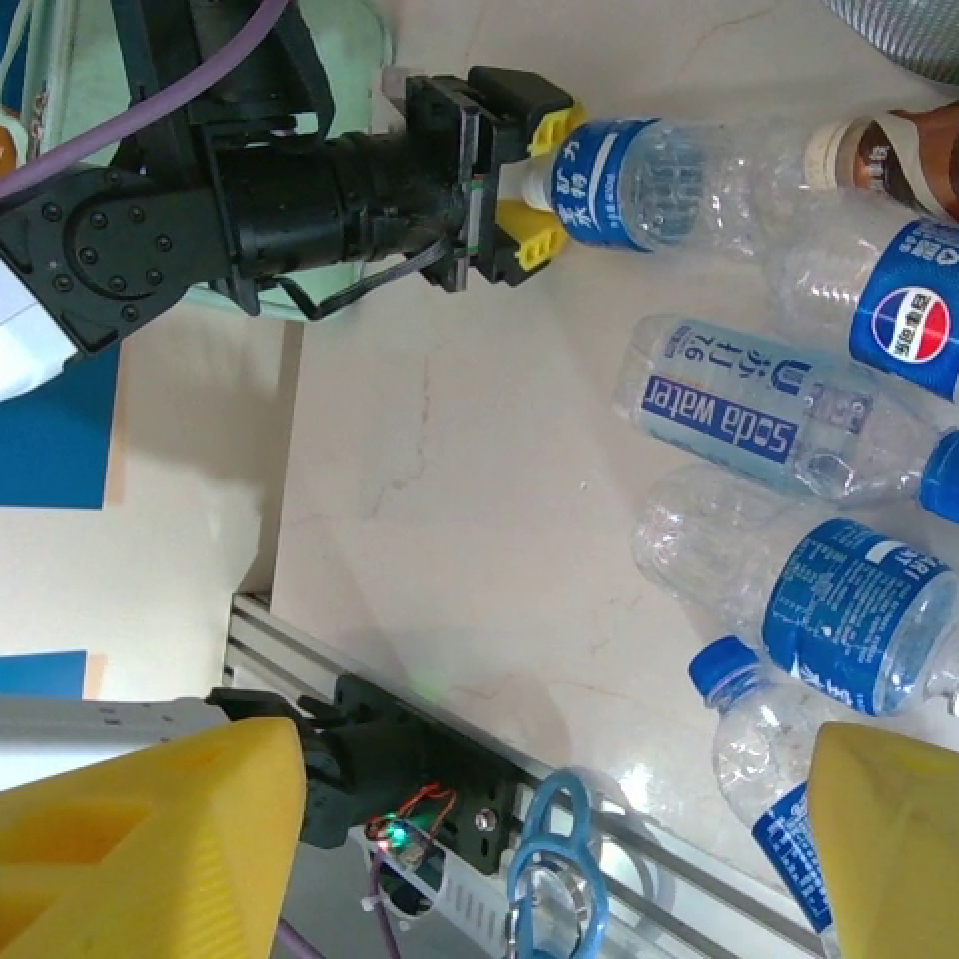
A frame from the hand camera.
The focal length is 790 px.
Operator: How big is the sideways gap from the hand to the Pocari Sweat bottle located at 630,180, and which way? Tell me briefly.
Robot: Something like 3.5 centimeters right.
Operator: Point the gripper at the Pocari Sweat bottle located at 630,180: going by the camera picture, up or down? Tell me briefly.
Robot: Looks like up.
